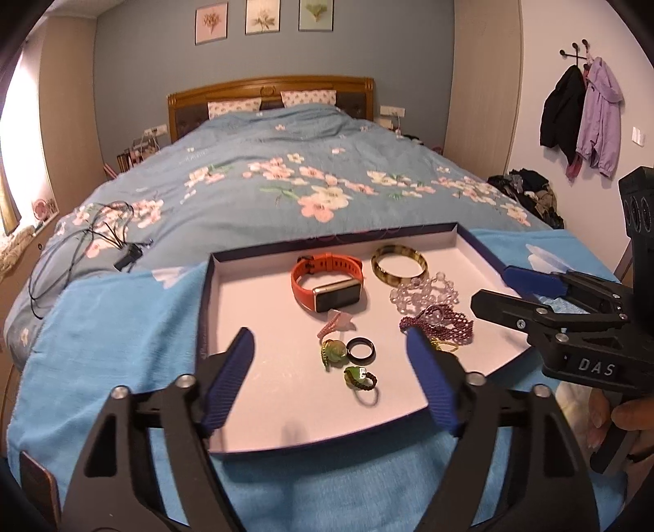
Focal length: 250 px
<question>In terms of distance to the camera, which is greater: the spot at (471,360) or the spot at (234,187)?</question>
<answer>The spot at (234,187) is more distant.</answer>
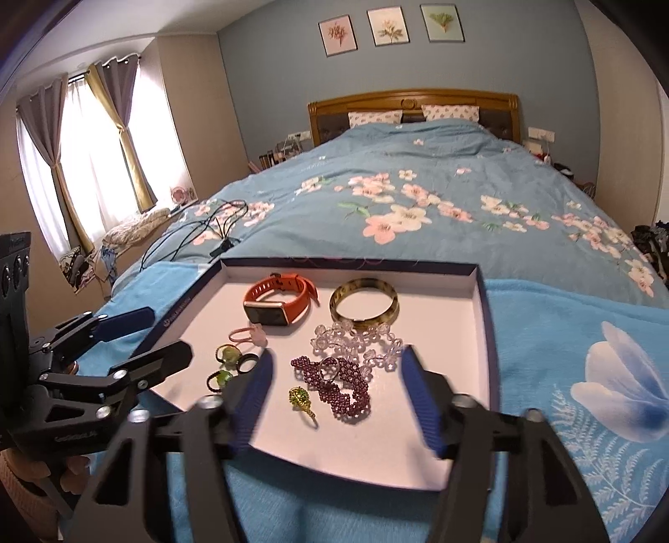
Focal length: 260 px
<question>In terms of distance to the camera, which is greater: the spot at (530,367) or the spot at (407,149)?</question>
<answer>The spot at (407,149) is more distant.</answer>
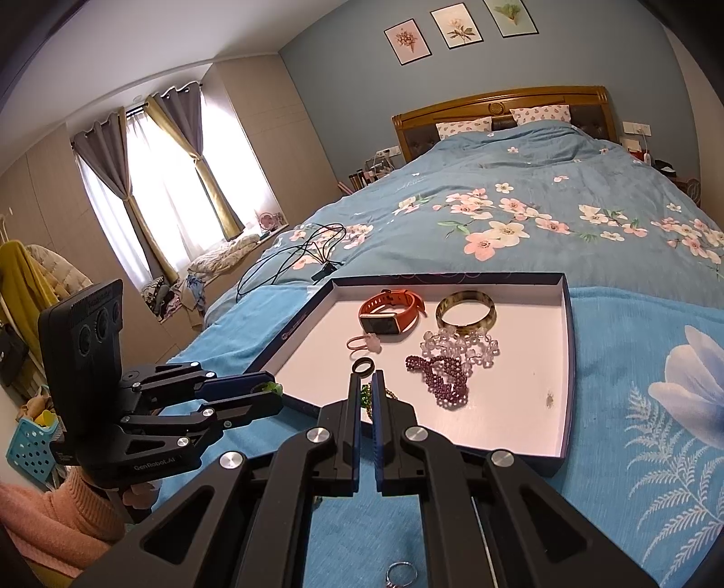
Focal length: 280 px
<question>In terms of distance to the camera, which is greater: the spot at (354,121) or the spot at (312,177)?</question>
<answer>The spot at (312,177) is more distant.</answer>
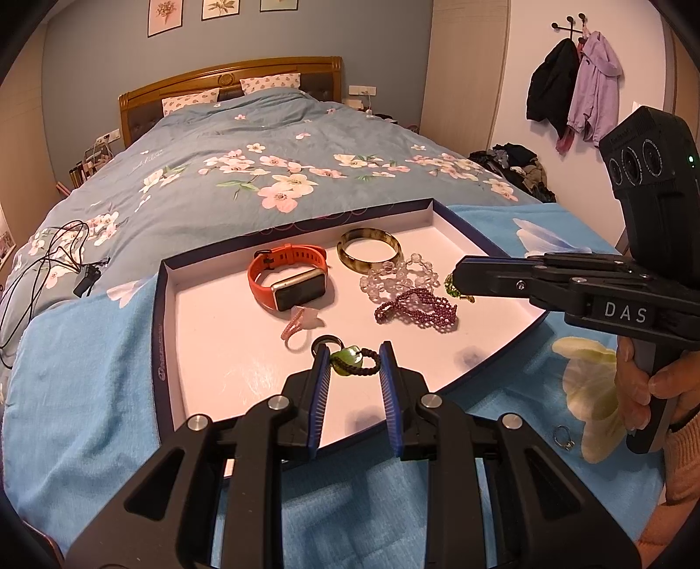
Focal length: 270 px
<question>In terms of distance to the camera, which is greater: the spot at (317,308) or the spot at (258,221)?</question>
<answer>The spot at (258,221) is more distant.</answer>
